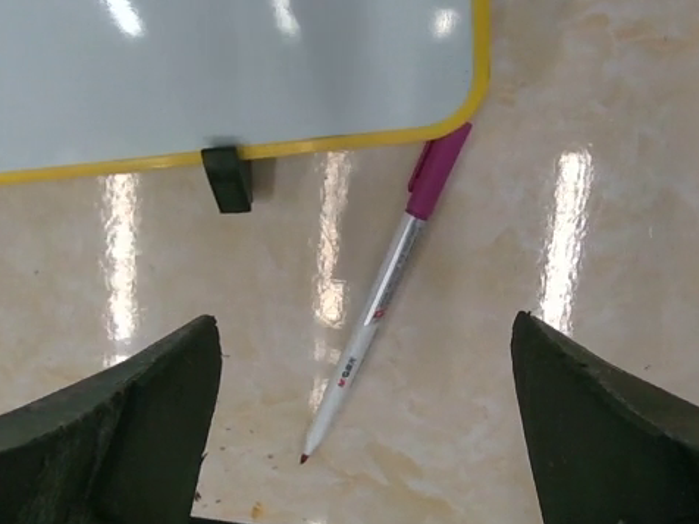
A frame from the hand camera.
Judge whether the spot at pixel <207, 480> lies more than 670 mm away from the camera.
No.
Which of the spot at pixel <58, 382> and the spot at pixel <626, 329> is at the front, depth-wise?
The spot at pixel <626, 329> is closest.
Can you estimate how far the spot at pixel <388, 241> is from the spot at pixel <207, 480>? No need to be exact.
They're about 149 mm apart.
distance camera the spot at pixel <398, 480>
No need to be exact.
The depth is 274 mm.
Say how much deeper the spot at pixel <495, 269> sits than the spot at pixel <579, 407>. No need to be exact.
Roughly 144 mm.
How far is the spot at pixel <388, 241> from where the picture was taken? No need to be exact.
Somewhere near 253 mm.
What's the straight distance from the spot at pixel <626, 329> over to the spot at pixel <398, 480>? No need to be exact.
Around 126 mm.
